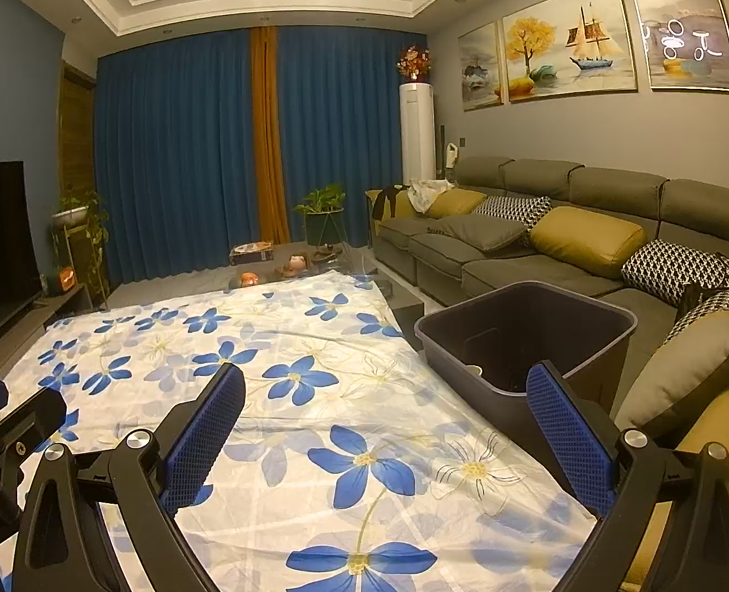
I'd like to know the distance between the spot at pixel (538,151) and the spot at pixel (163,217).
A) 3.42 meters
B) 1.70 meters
A

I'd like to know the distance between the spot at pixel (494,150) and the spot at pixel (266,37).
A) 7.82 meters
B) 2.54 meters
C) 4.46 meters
B

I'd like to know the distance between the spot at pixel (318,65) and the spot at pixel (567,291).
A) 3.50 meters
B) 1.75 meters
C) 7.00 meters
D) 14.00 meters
A

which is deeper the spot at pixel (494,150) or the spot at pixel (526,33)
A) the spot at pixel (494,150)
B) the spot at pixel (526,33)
A

